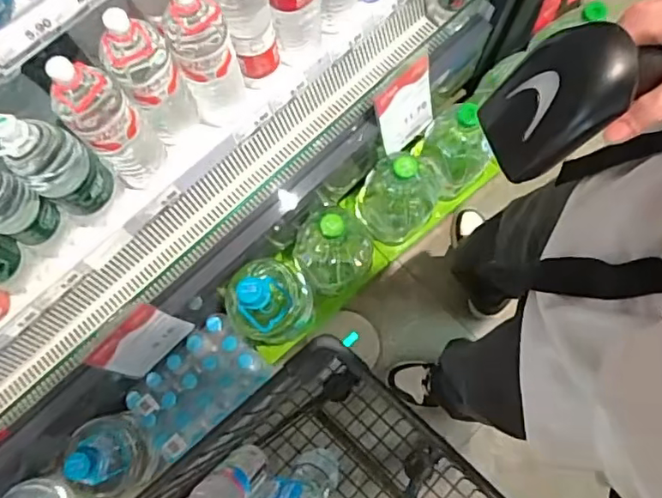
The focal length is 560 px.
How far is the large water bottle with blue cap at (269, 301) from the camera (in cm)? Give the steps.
Edge pixels: (224, 300), (313, 300)
Physical size ≈ 18.7 cm
Size in the image = 313 - 224 = 89 px
Depth = focal length × physical size / size in the image = 560 × 18.7 / 89 = 117.7 cm
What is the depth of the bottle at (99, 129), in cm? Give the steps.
Edge pixels: (47, 60), (158, 170)
Physical size ≈ 25.0 cm
Size in the image = √((158 - 47)² + (170 - 60)²) = 156 px
Depth = focal length × physical size / size in the image = 560 × 25.0 / 156 = 89.7 cm
